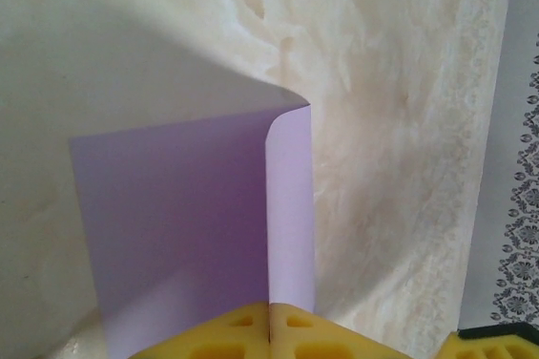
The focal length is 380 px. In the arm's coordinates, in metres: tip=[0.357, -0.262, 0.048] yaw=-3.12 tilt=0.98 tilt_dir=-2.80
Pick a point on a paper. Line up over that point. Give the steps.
Paper: pixel (178, 211)
Where the gripper would land: (182, 287)
Error right in the picture ≈ -0.001 m
Error up in the picture ≈ 0.023 m
Picture right, in the arm's axes = (cos(yaw), sin(yaw)) = (cos(-3.12), sin(-3.12)) = (-1.000, -0.022)
Picture up, in the arm's axes = (-sin(yaw), cos(yaw)) = (0.022, -1.000)
Move = error right · picture right + error up · picture up = -0.001 · (-1.000, -0.022) + 0.023 · (0.022, -1.000) = (0.002, -0.023) m
New position = tip + move = (0.357, -0.262) + (0.002, -0.023) = (0.359, -0.285) m
Distance to move = √(0.002² + (-0.023)²) = 0.023 m
Lined up before the move (within 0.02 m)? 0.023 ≥ 0.02, so no
